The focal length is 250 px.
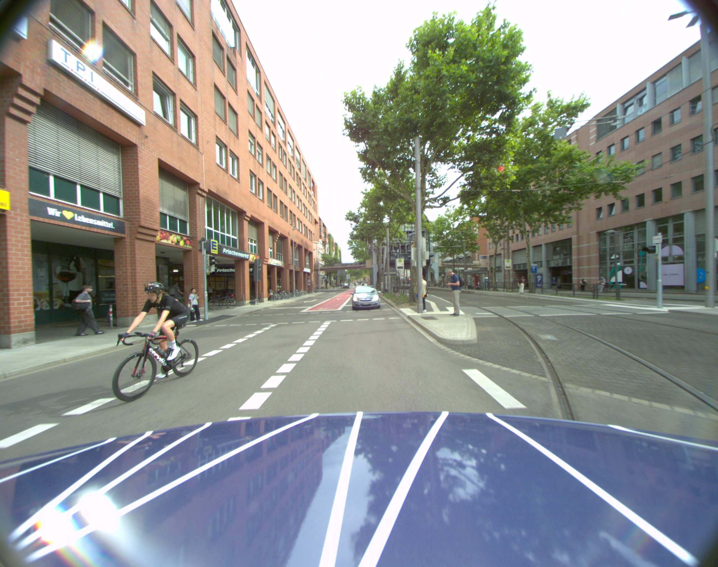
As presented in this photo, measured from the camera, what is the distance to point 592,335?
287 inches

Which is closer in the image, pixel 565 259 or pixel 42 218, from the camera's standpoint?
pixel 42 218

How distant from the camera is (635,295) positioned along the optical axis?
2219 cm

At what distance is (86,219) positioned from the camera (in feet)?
28.8

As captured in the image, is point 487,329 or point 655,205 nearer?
point 487,329

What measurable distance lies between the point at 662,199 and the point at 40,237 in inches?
1629

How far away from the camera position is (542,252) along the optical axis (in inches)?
1509

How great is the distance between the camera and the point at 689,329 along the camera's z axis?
308 inches

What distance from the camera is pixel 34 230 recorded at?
8020 mm

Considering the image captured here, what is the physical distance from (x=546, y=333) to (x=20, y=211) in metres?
15.7

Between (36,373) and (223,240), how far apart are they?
1352 centimetres

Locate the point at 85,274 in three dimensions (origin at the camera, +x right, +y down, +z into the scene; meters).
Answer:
(-13.41, -0.58, 12.28)

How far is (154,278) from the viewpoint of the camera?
11.3 meters

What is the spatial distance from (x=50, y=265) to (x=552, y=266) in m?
50.5

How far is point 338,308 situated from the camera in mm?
17440

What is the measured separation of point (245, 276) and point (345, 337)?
1490cm

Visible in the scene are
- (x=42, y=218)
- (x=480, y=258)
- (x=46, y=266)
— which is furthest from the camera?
(x=480, y=258)

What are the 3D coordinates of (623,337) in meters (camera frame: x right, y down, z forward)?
(7.21, 1.40, 6.92)

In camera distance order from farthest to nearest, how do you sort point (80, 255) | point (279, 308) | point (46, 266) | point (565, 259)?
point (565, 259) → point (279, 308) → point (80, 255) → point (46, 266)

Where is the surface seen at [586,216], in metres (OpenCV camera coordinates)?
(27.42, -8.50, 30.54)

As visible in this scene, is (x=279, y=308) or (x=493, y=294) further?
(x=493, y=294)

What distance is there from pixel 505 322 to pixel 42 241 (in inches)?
731

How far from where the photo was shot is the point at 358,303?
14.6m
